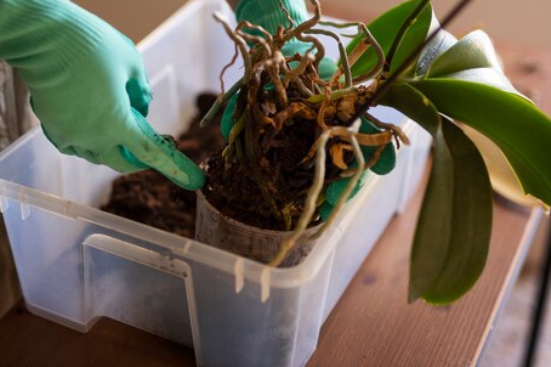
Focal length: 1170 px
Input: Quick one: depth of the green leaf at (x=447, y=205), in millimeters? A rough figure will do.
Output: 818mm.
